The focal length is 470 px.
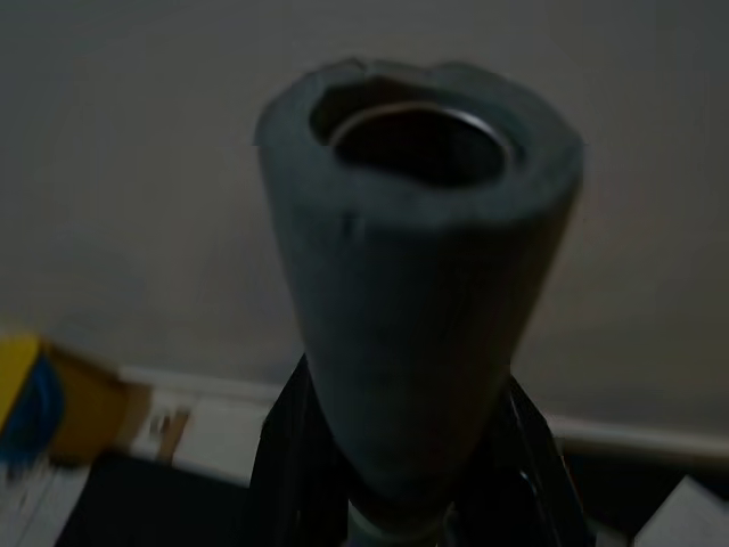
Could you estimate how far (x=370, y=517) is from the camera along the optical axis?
73 mm

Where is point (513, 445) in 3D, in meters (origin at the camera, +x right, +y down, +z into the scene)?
(0.021, 0.024, 0.066)

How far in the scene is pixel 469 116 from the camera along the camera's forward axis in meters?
0.061

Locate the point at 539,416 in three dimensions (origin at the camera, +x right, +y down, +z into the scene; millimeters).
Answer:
(27, 22, 72)

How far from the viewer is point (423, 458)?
2.43 inches

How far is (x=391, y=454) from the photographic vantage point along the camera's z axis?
6.1cm

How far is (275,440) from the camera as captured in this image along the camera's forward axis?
0.212 ft

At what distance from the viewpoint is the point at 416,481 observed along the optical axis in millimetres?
65

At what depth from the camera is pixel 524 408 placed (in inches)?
2.83

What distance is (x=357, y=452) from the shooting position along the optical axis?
6.3cm

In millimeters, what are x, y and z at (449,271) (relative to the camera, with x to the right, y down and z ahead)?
(9, 0, 50)

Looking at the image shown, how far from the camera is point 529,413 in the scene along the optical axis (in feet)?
0.234
